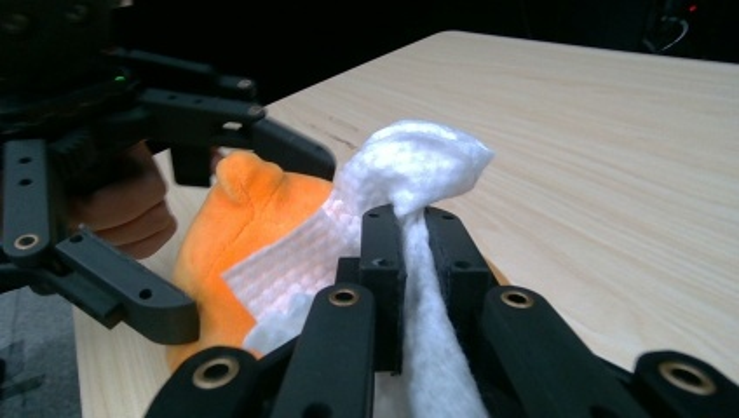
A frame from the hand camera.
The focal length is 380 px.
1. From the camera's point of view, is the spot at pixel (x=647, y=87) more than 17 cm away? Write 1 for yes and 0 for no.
1
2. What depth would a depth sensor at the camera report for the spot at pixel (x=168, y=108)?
15 cm
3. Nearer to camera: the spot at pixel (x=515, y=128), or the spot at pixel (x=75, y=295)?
the spot at pixel (x=75, y=295)
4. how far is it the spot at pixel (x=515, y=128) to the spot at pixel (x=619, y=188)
12 cm
